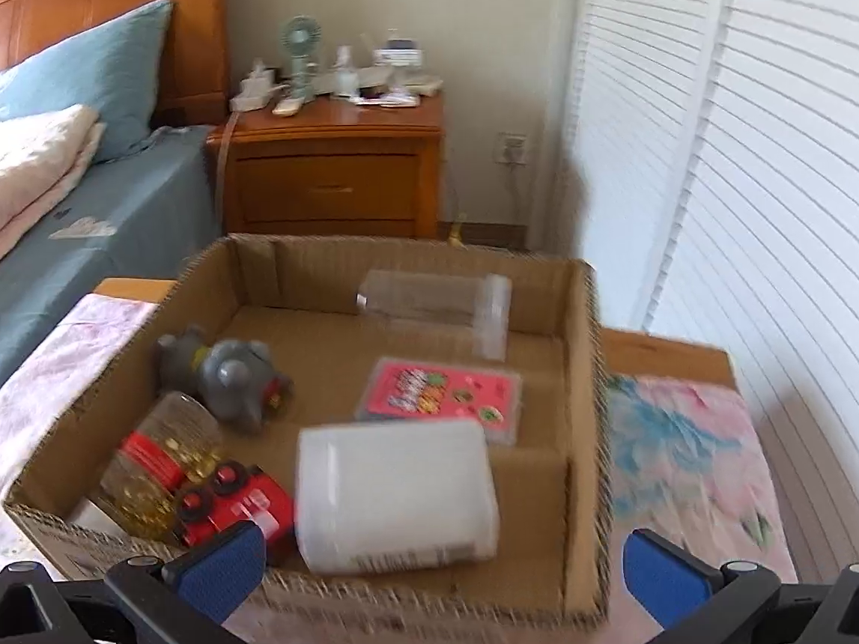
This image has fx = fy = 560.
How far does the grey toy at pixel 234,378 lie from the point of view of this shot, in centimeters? The camera is 28.2 centimeters from the grey toy at pixel 234,378.
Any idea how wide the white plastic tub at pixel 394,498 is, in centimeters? Around 8.5 centimeters across.
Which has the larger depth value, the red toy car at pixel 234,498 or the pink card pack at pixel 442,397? I think the pink card pack.
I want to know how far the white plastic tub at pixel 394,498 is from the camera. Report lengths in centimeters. I'd say 22.6 centimeters.
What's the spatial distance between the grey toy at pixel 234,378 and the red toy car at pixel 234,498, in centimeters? I'd say 7.2 centimeters.
